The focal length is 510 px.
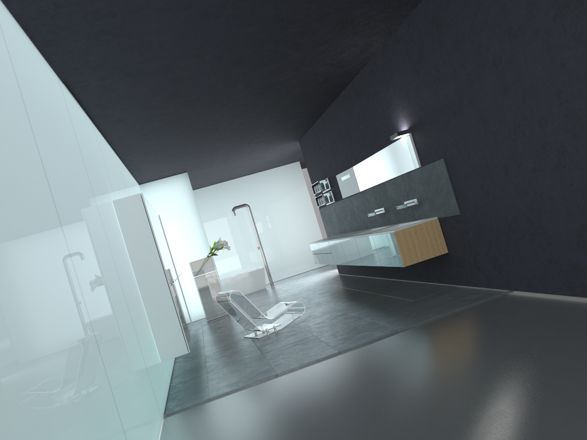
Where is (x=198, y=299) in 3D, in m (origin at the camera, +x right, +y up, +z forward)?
(-2.47, -1.76, 13.13)

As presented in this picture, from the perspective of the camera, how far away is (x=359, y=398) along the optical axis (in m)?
4.32

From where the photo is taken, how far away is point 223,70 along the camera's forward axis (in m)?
6.66

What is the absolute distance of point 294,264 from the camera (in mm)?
17556

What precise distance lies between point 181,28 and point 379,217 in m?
5.69

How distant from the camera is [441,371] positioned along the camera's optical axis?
4.37 m

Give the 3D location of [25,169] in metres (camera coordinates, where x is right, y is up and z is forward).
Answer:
(-1.61, 0.37, 3.06)

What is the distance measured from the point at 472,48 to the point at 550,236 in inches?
88.2

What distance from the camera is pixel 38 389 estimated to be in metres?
2.22

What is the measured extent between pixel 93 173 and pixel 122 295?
1.53 m

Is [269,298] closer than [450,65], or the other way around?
[450,65]

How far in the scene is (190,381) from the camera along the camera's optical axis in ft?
22.0

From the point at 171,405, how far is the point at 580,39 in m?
5.47

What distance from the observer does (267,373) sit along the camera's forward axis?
5.91 metres

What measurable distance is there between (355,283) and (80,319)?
27.3 feet

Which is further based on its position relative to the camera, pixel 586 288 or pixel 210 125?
pixel 210 125

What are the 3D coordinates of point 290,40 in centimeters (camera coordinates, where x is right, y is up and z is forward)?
(-4, 237, 634)

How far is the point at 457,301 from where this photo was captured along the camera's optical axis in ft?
21.8

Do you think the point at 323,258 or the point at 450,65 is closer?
the point at 450,65

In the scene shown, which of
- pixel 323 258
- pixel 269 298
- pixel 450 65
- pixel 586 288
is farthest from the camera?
pixel 269 298

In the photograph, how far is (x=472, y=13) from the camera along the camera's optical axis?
550cm

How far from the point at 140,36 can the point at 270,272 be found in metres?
12.8

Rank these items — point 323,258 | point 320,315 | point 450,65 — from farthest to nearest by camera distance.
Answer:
point 323,258 → point 320,315 → point 450,65
